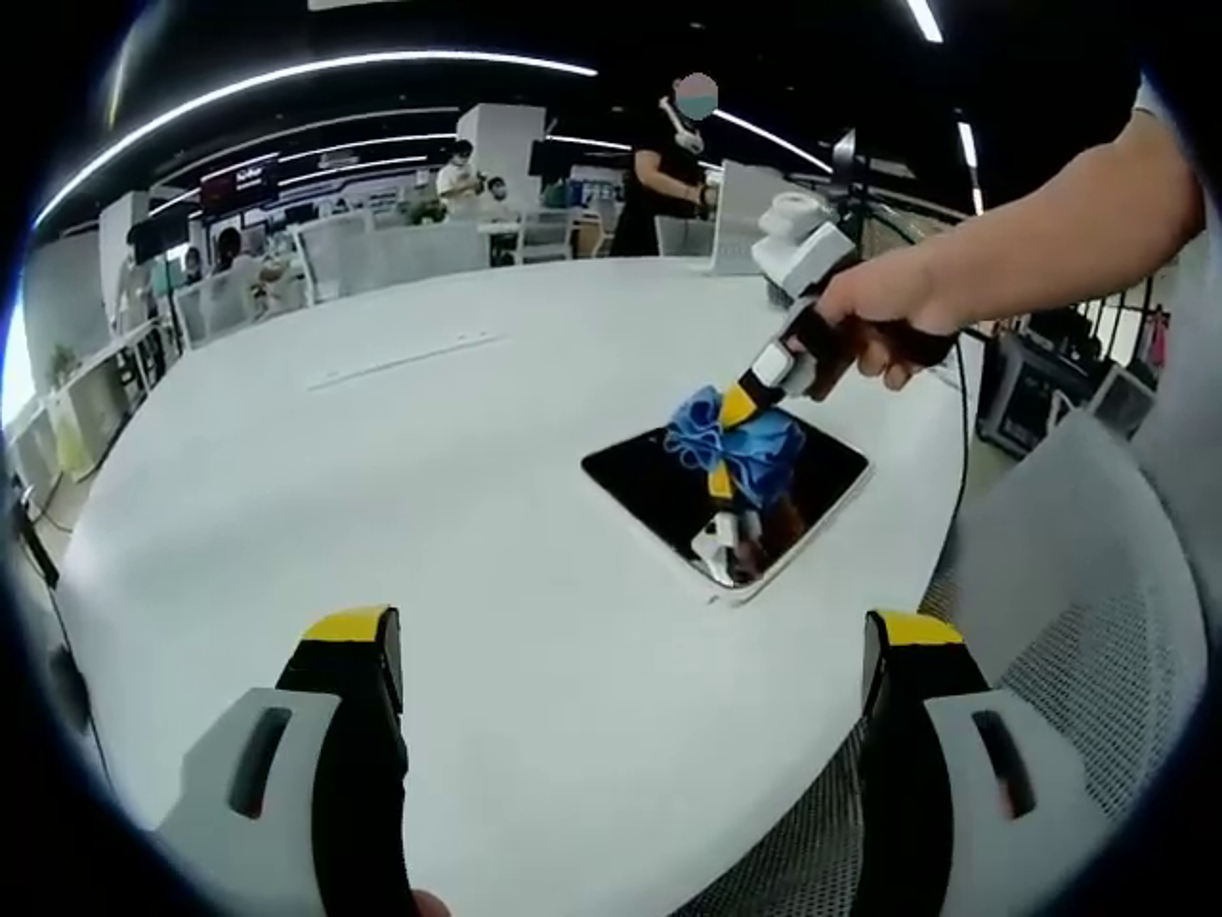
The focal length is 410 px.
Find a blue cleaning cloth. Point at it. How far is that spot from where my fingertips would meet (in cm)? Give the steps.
Where the fingertips would meet: at (618, 616), depth ≈ 12.4 cm
Blue cleaning cloth: at (760, 447), depth ≈ 30.6 cm
Forward = object depth − fingertip depth = 30.6 − 12.4 = 18.2 cm
Right of the fingertips ≈ 10.8 cm
Down from the fingertips ≈ -5.9 cm
Distance = √(forward² + right² + down²) = √(18.2² + 10.8² + (-5.9)²) = 22.0 cm
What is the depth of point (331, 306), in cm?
89.1
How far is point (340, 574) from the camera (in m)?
0.222
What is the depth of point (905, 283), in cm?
19.7
